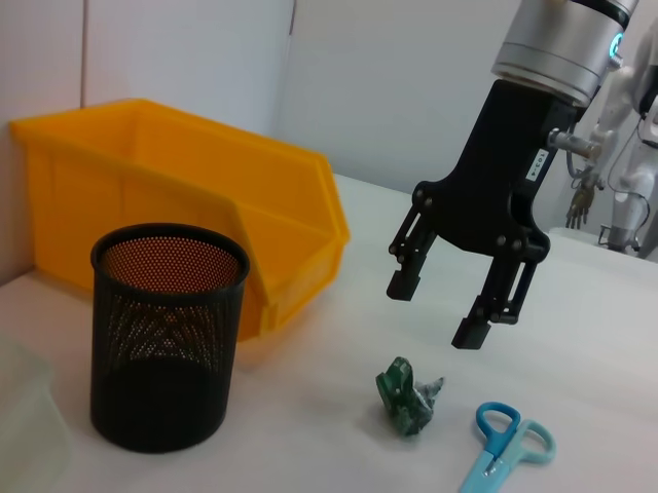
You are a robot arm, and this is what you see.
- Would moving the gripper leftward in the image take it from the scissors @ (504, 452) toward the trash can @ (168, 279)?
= yes
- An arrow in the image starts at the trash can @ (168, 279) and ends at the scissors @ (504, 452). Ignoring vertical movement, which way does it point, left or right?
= right
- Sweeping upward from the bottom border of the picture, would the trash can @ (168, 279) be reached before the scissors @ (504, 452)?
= no
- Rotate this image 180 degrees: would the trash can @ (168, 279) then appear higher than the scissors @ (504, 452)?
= no
